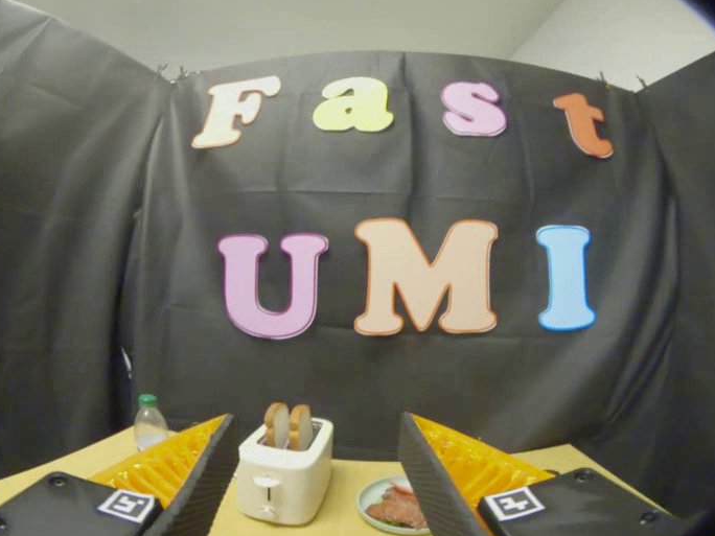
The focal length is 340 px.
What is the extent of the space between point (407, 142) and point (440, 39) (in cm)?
103.5

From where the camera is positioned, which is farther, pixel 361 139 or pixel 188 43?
pixel 188 43

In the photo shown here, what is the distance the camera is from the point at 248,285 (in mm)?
837

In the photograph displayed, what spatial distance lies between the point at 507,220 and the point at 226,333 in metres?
0.79

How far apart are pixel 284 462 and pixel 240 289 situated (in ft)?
1.79

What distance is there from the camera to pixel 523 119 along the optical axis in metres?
0.84

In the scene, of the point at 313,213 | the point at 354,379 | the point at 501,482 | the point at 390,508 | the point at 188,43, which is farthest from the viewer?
the point at 188,43

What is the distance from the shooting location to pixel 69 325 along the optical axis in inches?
26.64

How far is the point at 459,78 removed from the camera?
0.90 metres

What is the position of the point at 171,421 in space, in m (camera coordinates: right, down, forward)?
(-0.518, 0.497, 0.772)

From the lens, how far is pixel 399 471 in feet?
1.93

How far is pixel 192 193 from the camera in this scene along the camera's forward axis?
917mm

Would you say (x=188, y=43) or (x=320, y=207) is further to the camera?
(x=188, y=43)

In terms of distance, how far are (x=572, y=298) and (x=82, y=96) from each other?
61.40 inches

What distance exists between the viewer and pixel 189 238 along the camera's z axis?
0.88 m

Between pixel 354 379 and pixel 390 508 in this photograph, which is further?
pixel 354 379

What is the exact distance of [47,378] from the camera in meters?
0.58

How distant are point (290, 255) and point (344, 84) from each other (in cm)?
66.0

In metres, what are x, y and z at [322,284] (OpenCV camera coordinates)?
(-0.084, 0.046, 0.818)

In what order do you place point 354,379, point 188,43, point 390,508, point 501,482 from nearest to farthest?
1. point 501,482
2. point 390,508
3. point 354,379
4. point 188,43

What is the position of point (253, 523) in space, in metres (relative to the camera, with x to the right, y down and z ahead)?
(-0.153, 0.461, 0.371)

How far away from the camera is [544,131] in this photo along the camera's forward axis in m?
0.82

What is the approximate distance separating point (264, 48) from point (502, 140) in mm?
1186
